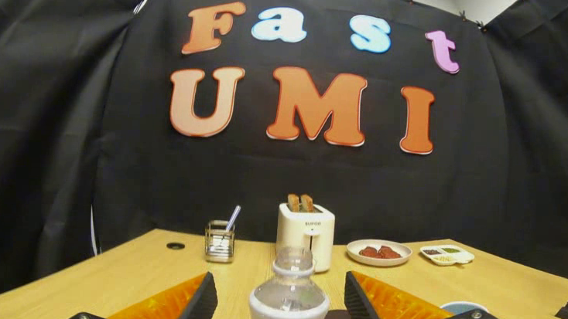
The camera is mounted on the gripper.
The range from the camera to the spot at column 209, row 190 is 85cm.
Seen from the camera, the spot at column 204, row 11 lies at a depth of 91cm.
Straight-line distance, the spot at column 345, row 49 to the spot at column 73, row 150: 111cm.
